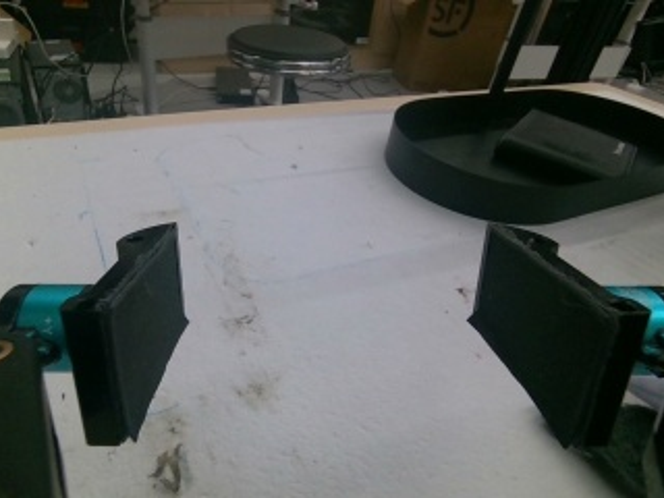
From the camera's point of view, is the spot at pixel x=9, y=162 or the spot at pixel x=146, y=108 farther away?
Answer:
The spot at pixel x=146, y=108.
Ranking the spot at pixel x=212, y=372 and the spot at pixel x=277, y=32 by distance from the camera, which comes out farther?
Answer:
The spot at pixel x=277, y=32.
Hey, which is nearer the camera, the spot at pixel x=567, y=418 or the spot at pixel x=65, y=250?
Answer:
The spot at pixel x=567, y=418.
I want to know how far the spot at pixel x=61, y=281 is from the camera.
Answer:
Approx. 8.3 inches.
How far are the spot at pixel x=9, y=162 and the spot at pixel x=277, y=32 from each other?
Answer:
Approx. 41.3 inches.
distance from the spot at pixel x=65, y=250 to the spot at pixel x=146, y=108?
Answer:
Approx. 65.4 inches.
How far apart, point to point, are the spot at pixel x=61, y=281 and the spot at pixel x=212, y=372?
Answer:
Approx. 3.7 inches.
